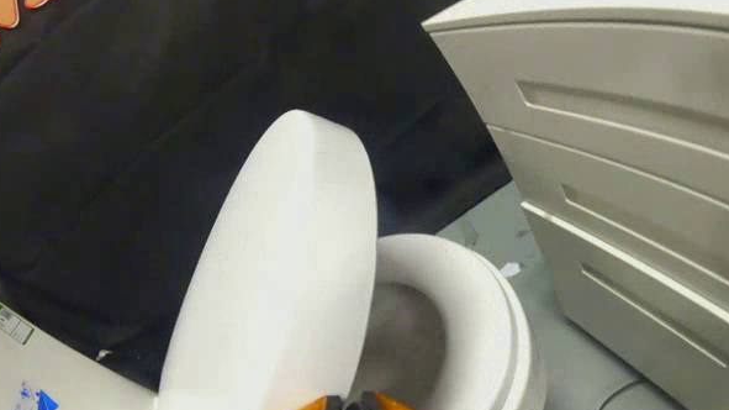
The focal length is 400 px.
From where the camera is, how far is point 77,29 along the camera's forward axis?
709 millimetres

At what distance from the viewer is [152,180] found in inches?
38.77

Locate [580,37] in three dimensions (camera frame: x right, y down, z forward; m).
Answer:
(0.128, -0.115, 0.188)

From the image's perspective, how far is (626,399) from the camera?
1.355 ft

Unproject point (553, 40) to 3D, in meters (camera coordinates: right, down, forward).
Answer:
(0.120, -0.122, 0.211)

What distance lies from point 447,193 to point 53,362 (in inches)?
50.43

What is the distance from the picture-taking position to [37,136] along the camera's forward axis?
780 mm

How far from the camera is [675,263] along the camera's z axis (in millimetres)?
236

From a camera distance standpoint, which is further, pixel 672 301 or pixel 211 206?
pixel 211 206

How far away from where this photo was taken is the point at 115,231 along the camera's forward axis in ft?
3.265

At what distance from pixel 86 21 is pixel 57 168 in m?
0.466

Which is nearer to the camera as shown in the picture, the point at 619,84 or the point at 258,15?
the point at 619,84

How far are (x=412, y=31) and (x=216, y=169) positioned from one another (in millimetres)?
734

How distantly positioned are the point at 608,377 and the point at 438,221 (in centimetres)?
99.1

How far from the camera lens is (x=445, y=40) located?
31.2cm

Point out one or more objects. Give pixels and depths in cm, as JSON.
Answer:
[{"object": "grey floor", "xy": [571, 369], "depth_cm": 51.9}]

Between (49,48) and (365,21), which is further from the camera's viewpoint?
(365,21)

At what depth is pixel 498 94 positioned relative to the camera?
31.8 cm
